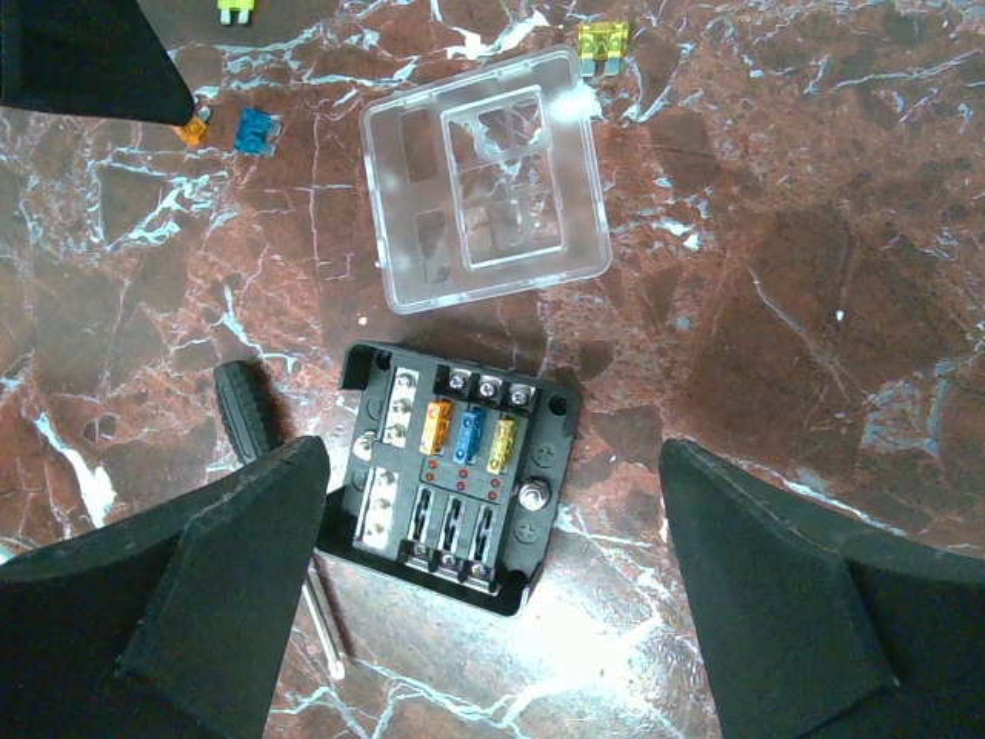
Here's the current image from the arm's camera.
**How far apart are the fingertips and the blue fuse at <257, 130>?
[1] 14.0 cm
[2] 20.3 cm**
[2] 20.3 cm

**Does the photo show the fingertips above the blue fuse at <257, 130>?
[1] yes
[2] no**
[2] no

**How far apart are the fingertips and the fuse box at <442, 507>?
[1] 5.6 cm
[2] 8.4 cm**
[2] 8.4 cm

